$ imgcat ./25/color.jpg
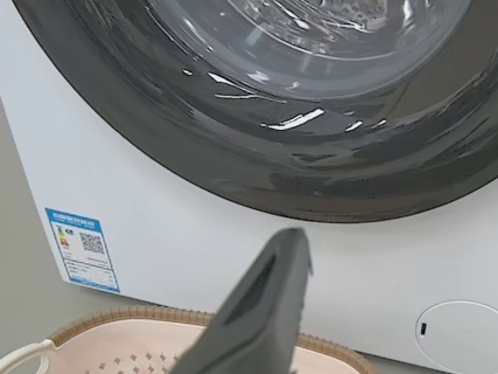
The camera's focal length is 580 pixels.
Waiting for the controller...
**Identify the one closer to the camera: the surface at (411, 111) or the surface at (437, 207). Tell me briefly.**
The surface at (411, 111) is in front.

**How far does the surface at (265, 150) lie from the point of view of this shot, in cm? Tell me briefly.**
The depth is 47.5 centimetres.

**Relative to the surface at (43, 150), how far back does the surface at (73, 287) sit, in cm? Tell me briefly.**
By about 13.5 centimetres.

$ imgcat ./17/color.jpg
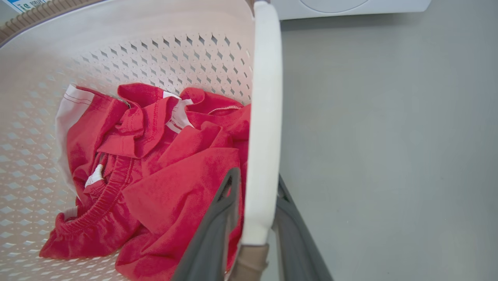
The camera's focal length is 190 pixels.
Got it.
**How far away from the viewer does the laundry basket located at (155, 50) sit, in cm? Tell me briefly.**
Estimated at 17.3 centimetres.

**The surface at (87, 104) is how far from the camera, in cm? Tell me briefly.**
I'd estimate 21.9 centimetres.

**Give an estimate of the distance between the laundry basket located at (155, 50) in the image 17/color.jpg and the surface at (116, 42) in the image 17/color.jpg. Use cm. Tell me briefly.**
They're about 3.3 centimetres apart.

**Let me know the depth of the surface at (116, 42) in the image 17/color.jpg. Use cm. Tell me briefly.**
16.9 centimetres, roughly.

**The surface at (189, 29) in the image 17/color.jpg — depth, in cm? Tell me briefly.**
The surface at (189, 29) in the image 17/color.jpg sits about 15.0 centimetres away.

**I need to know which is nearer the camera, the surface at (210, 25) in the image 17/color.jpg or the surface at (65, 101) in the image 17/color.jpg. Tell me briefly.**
The surface at (210, 25) in the image 17/color.jpg is closest.

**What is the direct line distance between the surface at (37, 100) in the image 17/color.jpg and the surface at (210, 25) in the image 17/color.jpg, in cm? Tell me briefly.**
Roughly 20.3 centimetres.

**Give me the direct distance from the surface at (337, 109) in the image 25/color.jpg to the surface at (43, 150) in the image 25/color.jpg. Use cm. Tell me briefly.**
Straight line: 32.8 centimetres.

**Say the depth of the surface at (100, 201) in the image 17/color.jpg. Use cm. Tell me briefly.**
Estimated at 18.5 centimetres.

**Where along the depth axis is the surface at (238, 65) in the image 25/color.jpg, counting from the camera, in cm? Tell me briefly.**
Maybe 47.8 centimetres.

